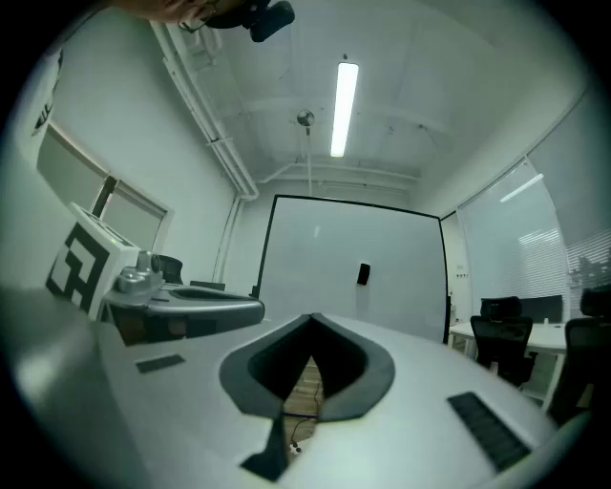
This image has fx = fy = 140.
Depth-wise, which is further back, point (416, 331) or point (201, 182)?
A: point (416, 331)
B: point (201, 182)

B: point (201, 182)

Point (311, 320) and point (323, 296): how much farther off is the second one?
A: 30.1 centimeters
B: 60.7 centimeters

B: 60.7 centimeters

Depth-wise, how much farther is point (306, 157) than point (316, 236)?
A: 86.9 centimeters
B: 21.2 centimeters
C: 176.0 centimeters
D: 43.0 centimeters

C: 176.0 centimeters

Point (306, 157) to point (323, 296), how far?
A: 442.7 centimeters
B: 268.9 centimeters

B: 268.9 centimeters

